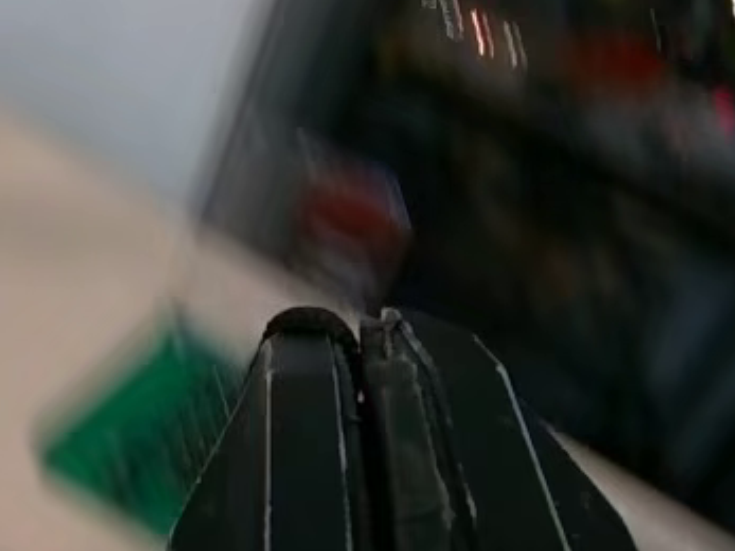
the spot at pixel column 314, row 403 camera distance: 71 millimeters
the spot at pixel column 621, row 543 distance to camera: 65 millimeters
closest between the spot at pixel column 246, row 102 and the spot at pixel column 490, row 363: the spot at pixel column 490, row 363
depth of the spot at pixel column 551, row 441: 71 millimeters
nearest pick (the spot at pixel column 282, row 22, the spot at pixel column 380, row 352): the spot at pixel column 380, row 352
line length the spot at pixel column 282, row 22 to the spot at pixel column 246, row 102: 85 millimeters
